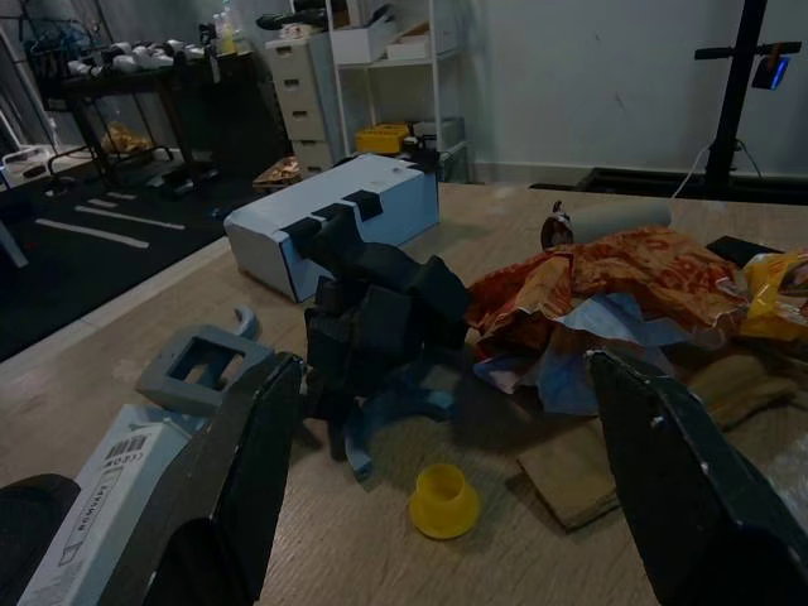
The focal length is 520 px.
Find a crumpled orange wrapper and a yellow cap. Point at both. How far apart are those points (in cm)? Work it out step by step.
Crumpled orange wrapper: pixel (607, 284), depth ≈ 25.1 cm
Yellow cap: pixel (446, 499), depth ≈ 23.2 cm
Gap in the image plane ≈ 12.6 cm
Depth gap = 25.1 − 23.2 = 1.9 cm
Total distance = √(gap in the image plane² + depth gap²) = √(12.6² + 1.9²) = 12.7 cm
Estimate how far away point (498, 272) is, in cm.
27.8
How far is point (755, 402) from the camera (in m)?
0.25
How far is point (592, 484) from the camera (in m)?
0.23
